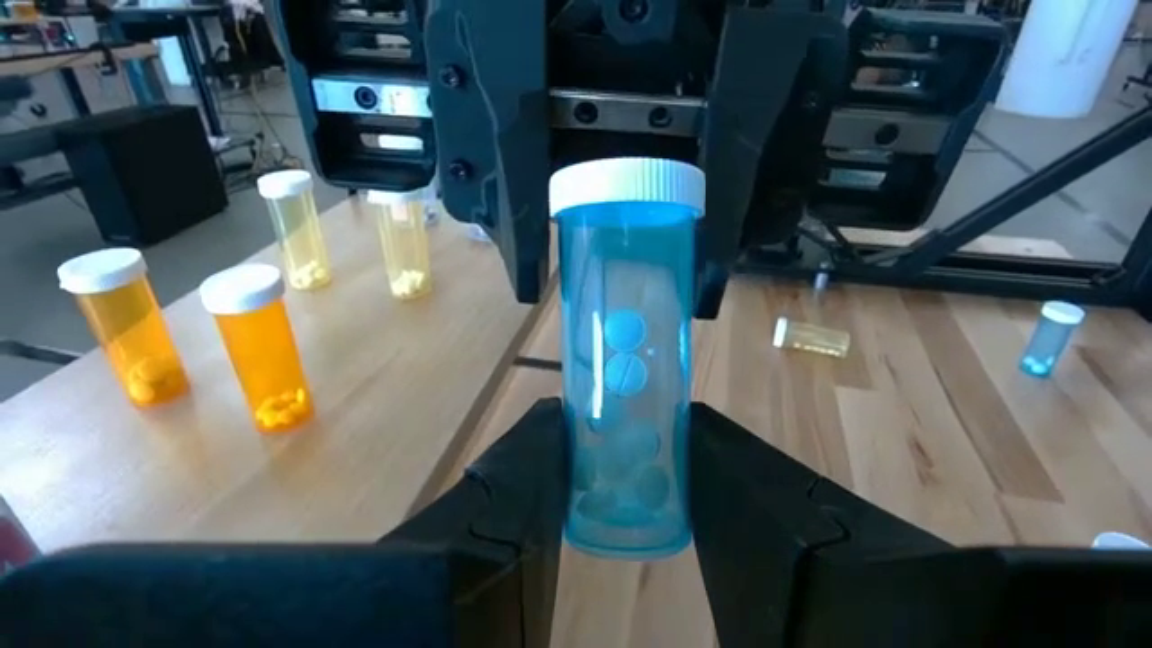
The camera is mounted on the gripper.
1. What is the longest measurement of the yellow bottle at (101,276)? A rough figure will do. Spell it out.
seven centimetres
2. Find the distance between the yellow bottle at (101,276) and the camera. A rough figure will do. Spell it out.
twenty-two centimetres
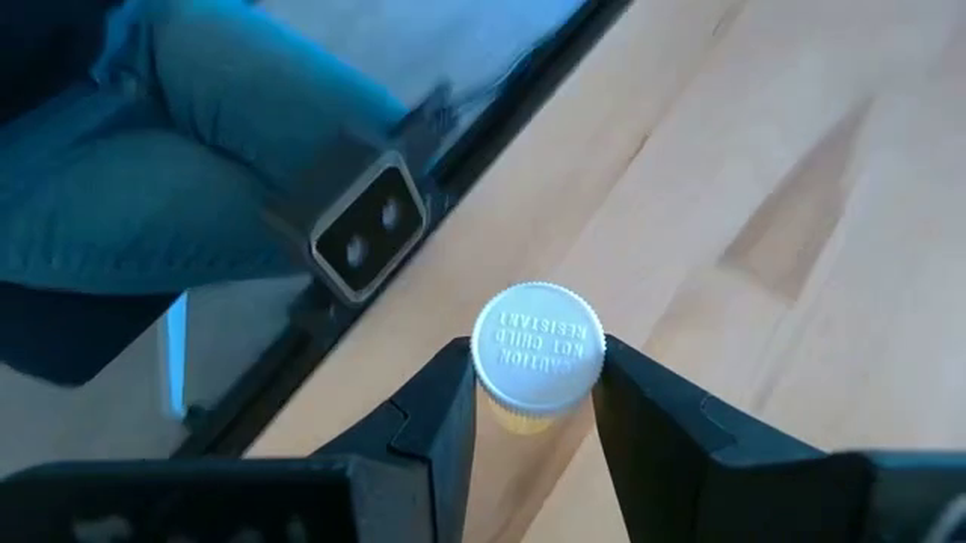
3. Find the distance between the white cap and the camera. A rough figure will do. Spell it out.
nine centimetres
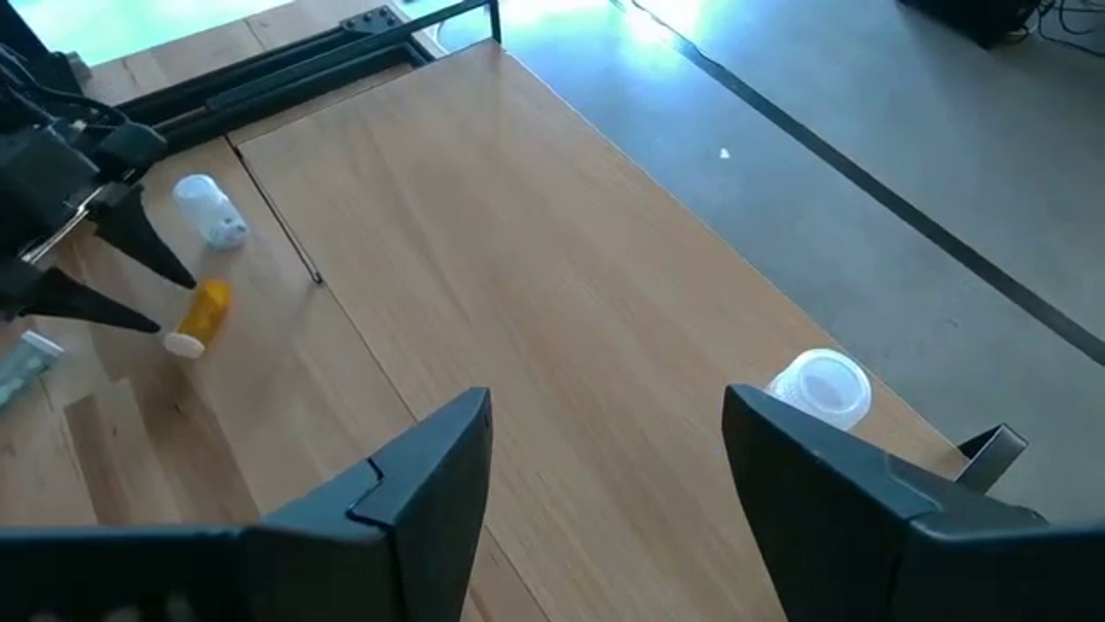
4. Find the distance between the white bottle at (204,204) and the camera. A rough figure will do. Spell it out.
forty-five centimetres
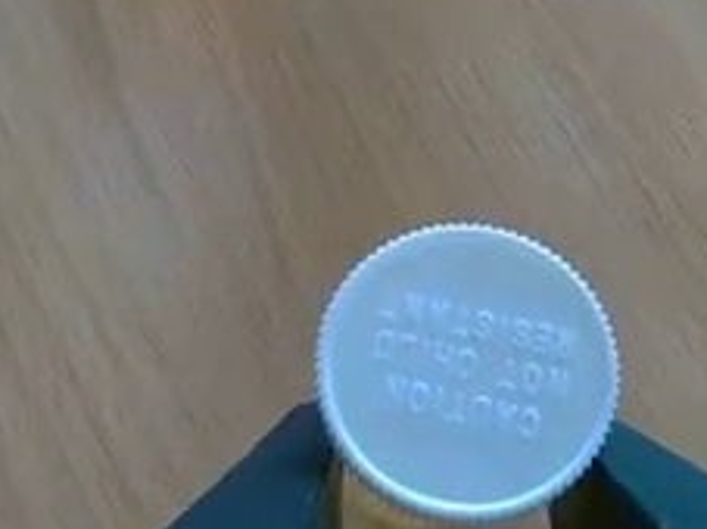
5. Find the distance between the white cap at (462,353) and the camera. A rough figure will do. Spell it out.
nine centimetres
